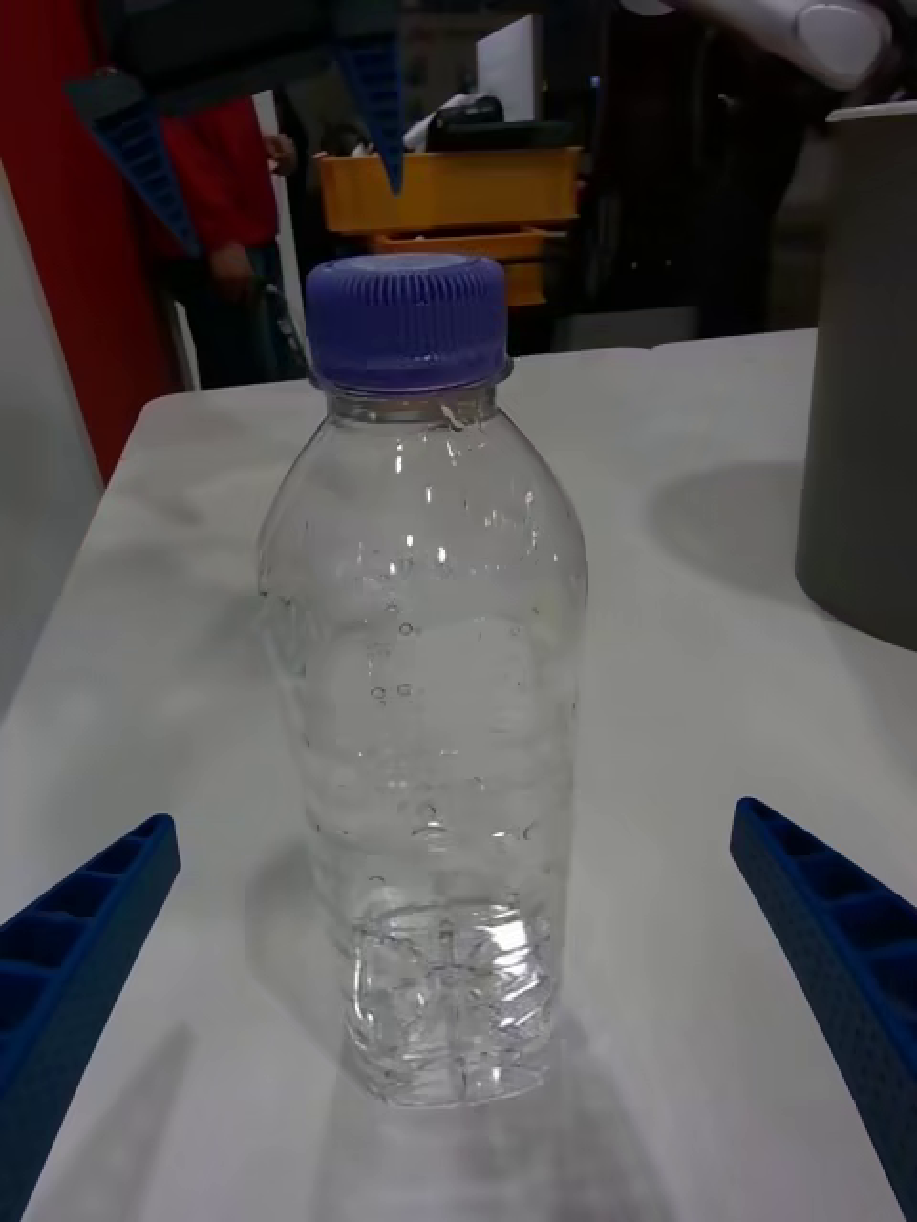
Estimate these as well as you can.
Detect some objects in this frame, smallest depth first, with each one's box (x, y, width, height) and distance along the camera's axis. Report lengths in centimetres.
clear plastic bottle: [260, 256, 326, 848]; 11.6 cm
gray bin: [797, 103, 120, 546]; 36.8 cm
yellow plastic crate: [371, 229, 181, 78]; 122.0 cm
yellow plastic crate: [317, 147, 262, 88]; 129.9 cm

